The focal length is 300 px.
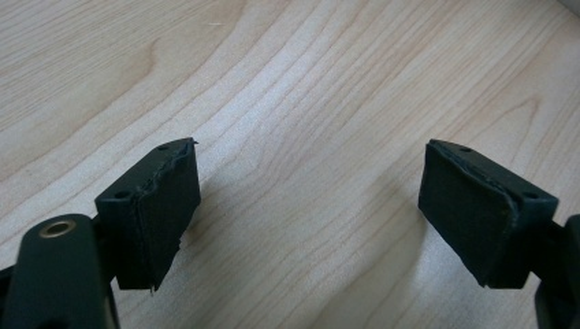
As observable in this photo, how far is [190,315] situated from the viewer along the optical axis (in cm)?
8.9

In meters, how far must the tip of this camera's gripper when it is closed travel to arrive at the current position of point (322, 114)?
0.020

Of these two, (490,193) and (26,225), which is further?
(26,225)

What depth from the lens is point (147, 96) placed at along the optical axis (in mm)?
118

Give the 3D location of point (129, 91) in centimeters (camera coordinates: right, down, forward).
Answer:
(-6.5, -2.9, 11.8)

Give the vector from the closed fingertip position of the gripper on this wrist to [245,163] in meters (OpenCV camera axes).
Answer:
(-0.021, 0.004, 0.001)

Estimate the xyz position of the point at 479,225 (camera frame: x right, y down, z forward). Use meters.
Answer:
(0.046, 0.015, 0.071)

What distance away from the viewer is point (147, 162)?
77 mm

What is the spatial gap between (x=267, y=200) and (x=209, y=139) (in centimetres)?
3.2

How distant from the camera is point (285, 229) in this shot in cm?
10.0

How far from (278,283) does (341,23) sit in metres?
0.115

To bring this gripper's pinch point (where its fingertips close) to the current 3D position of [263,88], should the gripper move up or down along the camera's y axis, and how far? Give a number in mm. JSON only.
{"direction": "up", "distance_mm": 27}

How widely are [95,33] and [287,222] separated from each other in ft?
0.388

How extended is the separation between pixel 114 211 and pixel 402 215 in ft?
0.286

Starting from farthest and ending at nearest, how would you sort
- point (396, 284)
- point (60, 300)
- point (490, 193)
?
point (396, 284) → point (490, 193) → point (60, 300)

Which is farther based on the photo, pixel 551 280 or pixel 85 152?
pixel 85 152

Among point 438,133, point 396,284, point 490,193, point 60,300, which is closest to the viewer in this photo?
point 60,300

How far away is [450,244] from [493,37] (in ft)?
0.366

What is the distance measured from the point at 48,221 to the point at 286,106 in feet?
0.272

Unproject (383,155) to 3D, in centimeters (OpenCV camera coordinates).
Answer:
(3.5, -0.3, 11.2)

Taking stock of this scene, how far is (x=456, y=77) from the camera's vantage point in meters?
0.128

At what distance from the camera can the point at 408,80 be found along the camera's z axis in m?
0.127

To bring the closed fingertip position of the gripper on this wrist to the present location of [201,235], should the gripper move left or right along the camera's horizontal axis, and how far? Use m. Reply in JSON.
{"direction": "left", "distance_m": 0.034}

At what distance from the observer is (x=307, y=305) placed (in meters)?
0.091

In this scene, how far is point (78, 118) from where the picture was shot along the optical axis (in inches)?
4.43

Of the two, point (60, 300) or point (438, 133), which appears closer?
point (60, 300)

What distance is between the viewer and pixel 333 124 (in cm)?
11.6
